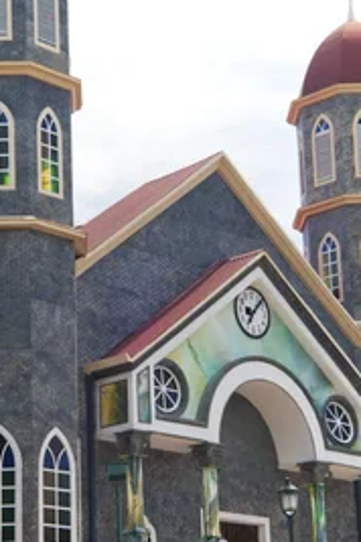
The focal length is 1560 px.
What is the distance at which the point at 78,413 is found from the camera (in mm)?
29910

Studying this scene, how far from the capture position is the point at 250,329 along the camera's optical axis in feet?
107

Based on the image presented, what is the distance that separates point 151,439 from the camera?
99.5 feet

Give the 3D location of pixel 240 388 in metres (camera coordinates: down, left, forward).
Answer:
(2.49, -1.27, 33.13)

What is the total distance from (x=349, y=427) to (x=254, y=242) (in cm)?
483

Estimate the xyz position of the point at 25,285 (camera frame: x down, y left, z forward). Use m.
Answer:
(0.27, 2.96, 29.79)

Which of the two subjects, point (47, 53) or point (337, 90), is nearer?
point (47, 53)

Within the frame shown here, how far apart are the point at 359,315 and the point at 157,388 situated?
29.5 ft

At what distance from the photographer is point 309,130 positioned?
3988cm

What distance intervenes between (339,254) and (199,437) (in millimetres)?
9680

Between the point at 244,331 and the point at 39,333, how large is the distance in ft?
16.2

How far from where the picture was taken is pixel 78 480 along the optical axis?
29427 mm

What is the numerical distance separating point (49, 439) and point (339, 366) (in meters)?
7.70

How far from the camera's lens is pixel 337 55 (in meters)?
39.6

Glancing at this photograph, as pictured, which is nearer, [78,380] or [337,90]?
[78,380]

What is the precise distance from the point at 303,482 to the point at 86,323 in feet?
20.7

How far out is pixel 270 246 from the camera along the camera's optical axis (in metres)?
36.3

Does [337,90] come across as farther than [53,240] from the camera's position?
Yes

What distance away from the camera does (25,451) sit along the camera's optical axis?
93.8 feet

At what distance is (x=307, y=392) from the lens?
3326cm

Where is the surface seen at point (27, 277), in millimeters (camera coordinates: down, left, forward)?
(116, 2931, 29853)
